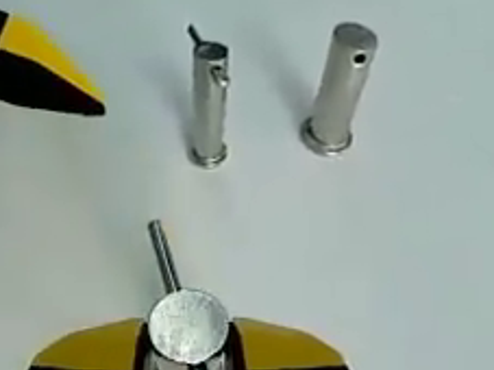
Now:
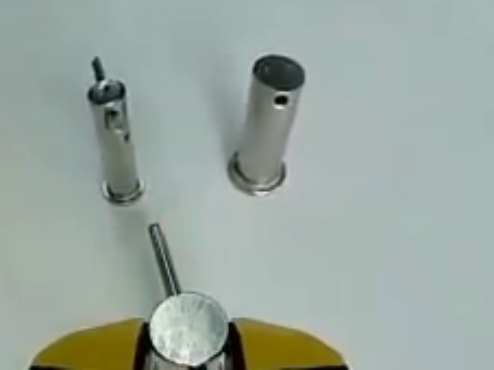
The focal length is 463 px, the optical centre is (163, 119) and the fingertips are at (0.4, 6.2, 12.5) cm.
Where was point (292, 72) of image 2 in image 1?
[366, 37]
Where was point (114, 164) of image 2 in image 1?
[202, 126]
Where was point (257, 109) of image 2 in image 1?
[333, 72]
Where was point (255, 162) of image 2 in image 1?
[328, 124]
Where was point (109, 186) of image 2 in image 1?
[195, 148]
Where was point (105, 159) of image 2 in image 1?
[193, 123]
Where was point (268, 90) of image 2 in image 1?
[348, 50]
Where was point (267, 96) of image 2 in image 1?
[346, 56]
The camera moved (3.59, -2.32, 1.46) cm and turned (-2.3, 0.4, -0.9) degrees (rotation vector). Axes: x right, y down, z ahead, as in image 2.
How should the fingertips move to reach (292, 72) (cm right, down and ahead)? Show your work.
Same point in image 1: (366, 37)
Lens distortion: too large to triangulate
Depth by eye ≈ 16.2 cm
Right of the camera ≈ 4.7 cm
Down from the camera ≈ -1.7 cm
From the fingertips = (right, down, depth) - fingertips = (4.7, -1.7, 16.2) - (0.4, 6.2, 12.5) = (4.3, -7.9, 3.7) cm
Between the fingers? no
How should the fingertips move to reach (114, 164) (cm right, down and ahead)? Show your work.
Same point in image 1: (202, 126)
Lens distortion: small
Without the rotation = (202, 126) rotated by (2.3, -0.4, 0.9) degrees = (199, 108)
Shift in x = 199 - 114 = 85 px
Pixels from centre = 199 - 163 = 36 px
Depth = (focal length * move right - pixels from centre * move ahead) / shift = (463 * 3.59 - 36 * 1.46) / 85 = (1662.17 - 52.56) / 85 = 1609.61 / 85 = 18.9 cm
Right of the camera = (x - centre x) * depth / focal length = (114 - 163) * 18.9 / 463 = -2.0 cm
Down from the camera = (y - centre y) * depth / focal length = (164 - 119) * 18.9 / 463 = 1.8 cm
From the fingertips = (right, down, depth) - fingertips = (-2.0, 1.8, 18.9) - (0.4, 6.2, 12.5) = (-2.4, -4.4, 6.4) cm
Between the fingers? no
